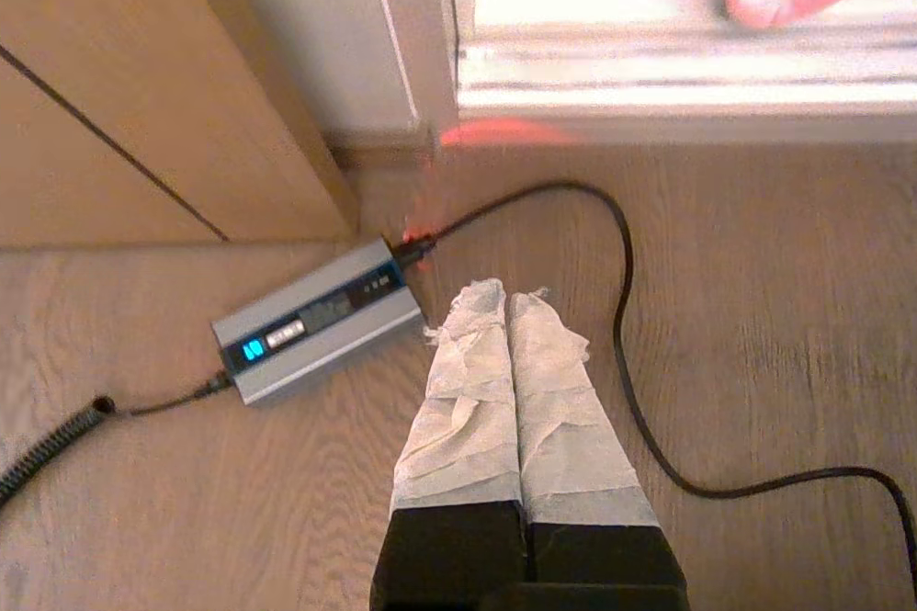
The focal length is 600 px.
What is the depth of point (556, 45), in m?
0.69
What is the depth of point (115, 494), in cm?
68.6
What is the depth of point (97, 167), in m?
0.55
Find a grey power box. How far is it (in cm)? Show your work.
Pixel: (292, 334)
Edges: (227, 370), (402, 277)
Size in pixels = sqrt((402 - 227)^2 + (370 - 277)^2) = 198 px
Physical size ≈ 21.6 cm
Distance from the camera = focal length * physical size / size in pixels = 600 * 21.6 / 198 = 65.5 cm
